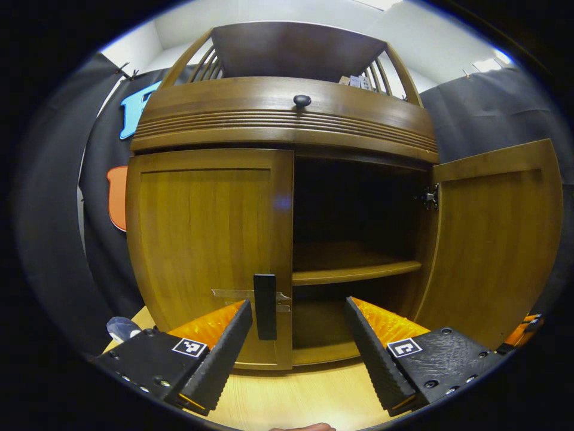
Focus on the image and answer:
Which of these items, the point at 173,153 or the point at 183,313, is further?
the point at 183,313

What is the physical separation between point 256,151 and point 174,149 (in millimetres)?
114

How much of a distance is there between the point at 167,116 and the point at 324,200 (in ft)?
1.556

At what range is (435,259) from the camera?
247mm

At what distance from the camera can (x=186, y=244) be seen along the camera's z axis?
234mm

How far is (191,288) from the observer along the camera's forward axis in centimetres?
24.6

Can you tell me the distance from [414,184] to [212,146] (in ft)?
1.136

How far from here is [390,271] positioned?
26.4 centimetres

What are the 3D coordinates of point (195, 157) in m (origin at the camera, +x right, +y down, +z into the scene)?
(-0.119, -0.083, 0.215)

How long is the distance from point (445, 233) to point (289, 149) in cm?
28.6

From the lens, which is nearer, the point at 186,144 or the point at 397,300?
the point at 186,144

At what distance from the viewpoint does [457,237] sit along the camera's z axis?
207mm

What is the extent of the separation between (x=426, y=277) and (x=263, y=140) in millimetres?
362

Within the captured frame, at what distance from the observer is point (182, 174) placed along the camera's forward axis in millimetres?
215

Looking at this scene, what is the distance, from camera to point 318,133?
0.744ft

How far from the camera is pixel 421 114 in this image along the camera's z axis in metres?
0.244

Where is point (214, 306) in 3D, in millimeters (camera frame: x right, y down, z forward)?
(-119, 163, 257)

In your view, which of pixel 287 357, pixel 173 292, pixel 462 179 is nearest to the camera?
pixel 462 179

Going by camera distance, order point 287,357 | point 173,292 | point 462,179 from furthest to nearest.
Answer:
point 287,357 → point 173,292 → point 462,179

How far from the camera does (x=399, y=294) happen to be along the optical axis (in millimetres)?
325

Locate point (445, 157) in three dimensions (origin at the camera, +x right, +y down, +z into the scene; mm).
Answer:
(748, -328, 644)

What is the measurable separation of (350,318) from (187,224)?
0.223m

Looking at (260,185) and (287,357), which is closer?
(260,185)
